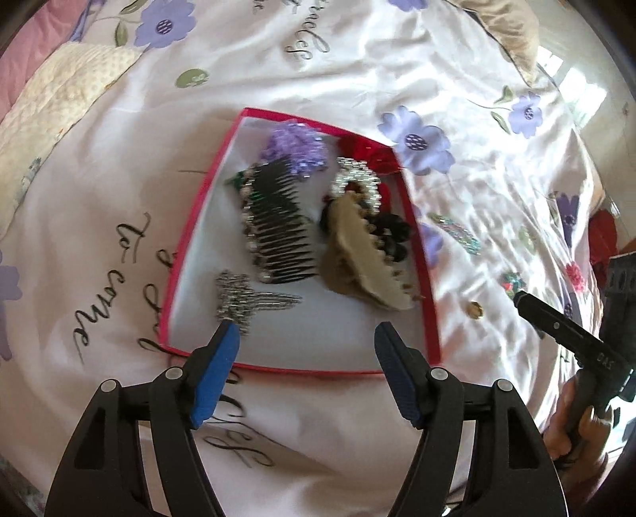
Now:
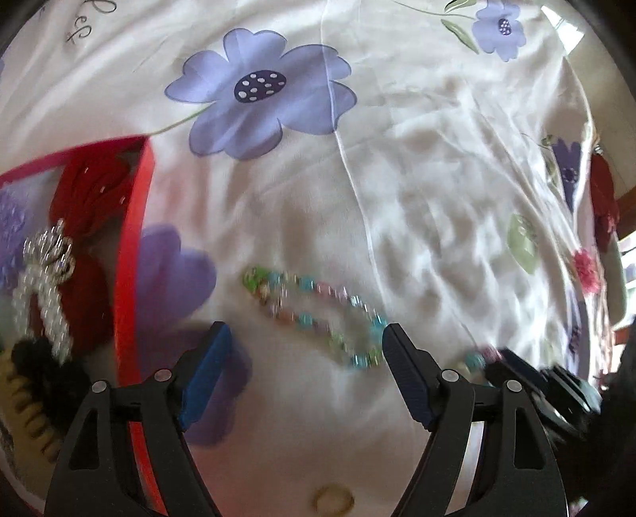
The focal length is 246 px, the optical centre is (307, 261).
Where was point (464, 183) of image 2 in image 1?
[497, 206]
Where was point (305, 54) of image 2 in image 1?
[432, 131]
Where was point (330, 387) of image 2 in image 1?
[464, 256]
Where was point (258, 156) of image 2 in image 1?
[423, 175]
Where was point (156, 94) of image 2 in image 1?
[374, 126]
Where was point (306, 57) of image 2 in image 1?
[433, 133]
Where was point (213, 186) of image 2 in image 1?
[409, 181]
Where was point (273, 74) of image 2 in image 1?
[420, 139]
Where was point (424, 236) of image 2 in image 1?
[483, 222]
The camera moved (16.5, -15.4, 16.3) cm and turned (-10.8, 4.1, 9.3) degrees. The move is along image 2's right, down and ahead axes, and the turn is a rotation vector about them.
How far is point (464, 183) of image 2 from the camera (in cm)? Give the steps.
In image 1: (497, 206)
Lens distortion: too large to triangulate
Depth ≈ 17.8 cm
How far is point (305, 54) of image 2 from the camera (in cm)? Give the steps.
In image 1: (432, 131)
Lens distortion: too large to triangulate
Depth ≈ 17.1 cm
